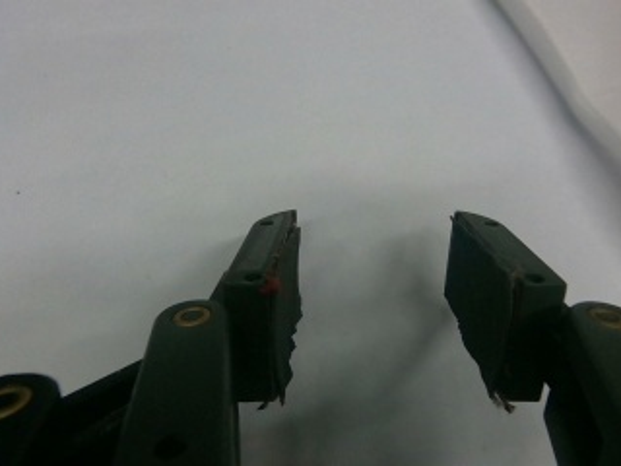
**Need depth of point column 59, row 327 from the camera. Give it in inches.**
4.3 inches

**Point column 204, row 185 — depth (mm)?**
127 millimeters

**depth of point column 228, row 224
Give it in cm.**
12.2 centimeters

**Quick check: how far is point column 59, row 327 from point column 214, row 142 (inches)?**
2.6 inches

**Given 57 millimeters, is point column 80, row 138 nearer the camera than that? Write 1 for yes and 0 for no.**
0

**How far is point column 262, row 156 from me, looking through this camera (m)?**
0.131 meters

